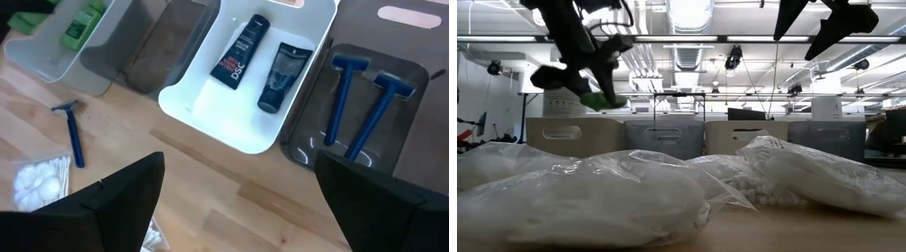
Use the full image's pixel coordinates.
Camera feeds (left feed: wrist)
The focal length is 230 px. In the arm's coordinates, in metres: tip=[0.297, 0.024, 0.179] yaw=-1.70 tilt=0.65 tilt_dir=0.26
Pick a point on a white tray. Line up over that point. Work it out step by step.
White tray: pixel (204, 105)
Spot straight below the gripper: (275, 174)
Error right in the picture ≈ -0.094 m
Error up in the picture ≈ 0.099 m
Picture right, in the arm's axes = (cos(yaw), sin(yaw)) = (cos(-1.70), sin(-1.70)) = (-0.129, -0.992)
Picture up, in the arm's axes = (-sin(yaw), cos(yaw)) = (0.992, -0.129)
Move = error right × picture right + error up × picture up = -0.094 × (-0.129, -0.992) + 0.099 × (0.992, -0.129) = (0.110, 0.080) m
New position = tip + move = (0.297, 0.024) + (0.110, 0.080) = (0.407, 0.104) m
Length of the move = √(0.110² + 0.080²) = 0.136 m
Lined up before the move (within 0.02 m)? 0.136 ≥ 0.02, so no
